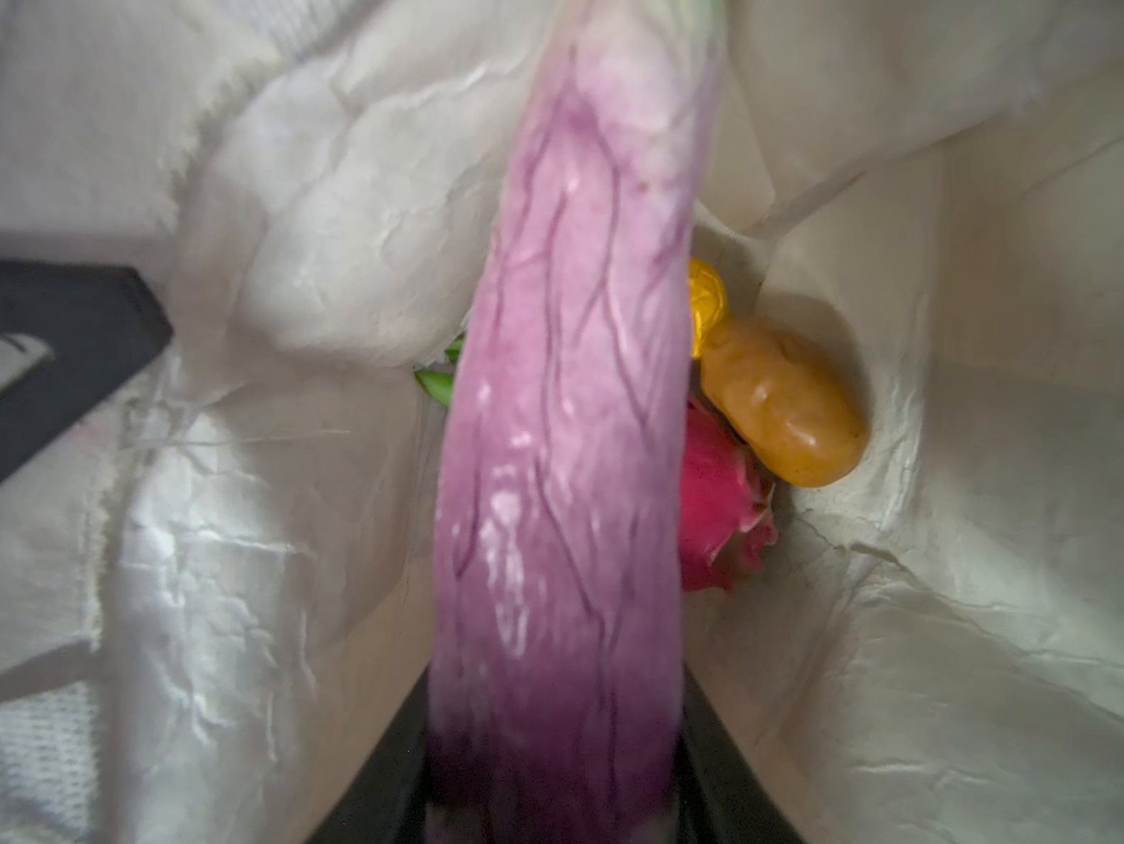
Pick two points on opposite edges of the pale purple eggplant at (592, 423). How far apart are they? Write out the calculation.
True size ≈ 2.7 cm
Endpoints: (449, 414), (682, 430)
Apparent size = √((682 - 449)² + (430 - 414)²) = 234 px
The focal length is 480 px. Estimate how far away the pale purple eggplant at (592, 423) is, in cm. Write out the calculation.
Distance from the camera = focal length · true size / apparent size = 480 · 2.7 / 234 = 5.5 cm
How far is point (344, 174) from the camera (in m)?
0.099
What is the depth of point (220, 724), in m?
0.117
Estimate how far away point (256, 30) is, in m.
0.072
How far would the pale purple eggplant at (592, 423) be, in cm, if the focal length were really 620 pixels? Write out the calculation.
Distance from the camera = focal length · true size / apparent size = 620 · 2.7 / 234 = 7.2 cm
